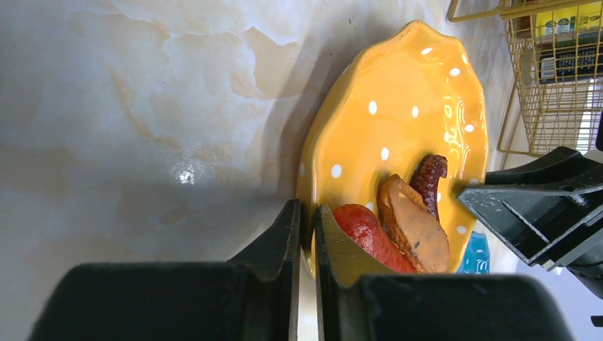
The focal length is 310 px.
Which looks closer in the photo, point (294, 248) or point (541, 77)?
point (294, 248)

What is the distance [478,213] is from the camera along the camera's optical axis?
246 millimetres

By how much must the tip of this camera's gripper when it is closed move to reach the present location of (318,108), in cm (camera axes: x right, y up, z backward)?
(0.6, 5.3, -1.6)

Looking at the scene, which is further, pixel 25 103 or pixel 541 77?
pixel 541 77

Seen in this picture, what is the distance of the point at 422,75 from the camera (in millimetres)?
207

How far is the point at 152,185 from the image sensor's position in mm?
109

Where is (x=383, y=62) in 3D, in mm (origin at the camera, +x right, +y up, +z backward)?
(45, 63, -178)

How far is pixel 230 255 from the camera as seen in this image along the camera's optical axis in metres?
0.084

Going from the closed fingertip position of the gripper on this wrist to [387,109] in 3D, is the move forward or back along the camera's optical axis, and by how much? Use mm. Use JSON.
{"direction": "forward", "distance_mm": 38}

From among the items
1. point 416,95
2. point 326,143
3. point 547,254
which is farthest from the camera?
point 547,254

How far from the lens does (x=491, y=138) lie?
1.339 feet

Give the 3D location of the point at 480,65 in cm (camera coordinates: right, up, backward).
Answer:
(19.4, 11.7, -34.0)

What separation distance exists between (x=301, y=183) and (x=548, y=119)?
435 millimetres

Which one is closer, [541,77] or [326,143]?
[326,143]

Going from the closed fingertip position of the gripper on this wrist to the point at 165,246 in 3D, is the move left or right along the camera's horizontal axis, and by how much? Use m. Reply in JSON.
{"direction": "left", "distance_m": 0.053}

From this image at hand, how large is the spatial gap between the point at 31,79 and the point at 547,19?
32.6 cm

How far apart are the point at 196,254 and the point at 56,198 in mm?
53

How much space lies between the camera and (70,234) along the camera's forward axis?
3.69 inches

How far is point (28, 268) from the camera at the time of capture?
8.8 centimetres

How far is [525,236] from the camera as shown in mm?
250

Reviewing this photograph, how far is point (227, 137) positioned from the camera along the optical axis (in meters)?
0.129

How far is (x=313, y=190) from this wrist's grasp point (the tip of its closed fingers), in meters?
0.013

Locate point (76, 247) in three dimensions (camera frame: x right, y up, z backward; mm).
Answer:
(-72, -24, -95)

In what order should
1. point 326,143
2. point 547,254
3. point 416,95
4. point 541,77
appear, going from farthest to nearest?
point 541,77
point 547,254
point 416,95
point 326,143

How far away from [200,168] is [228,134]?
1.8cm

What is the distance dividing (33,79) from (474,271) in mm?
417

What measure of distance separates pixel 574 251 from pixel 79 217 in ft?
1.057
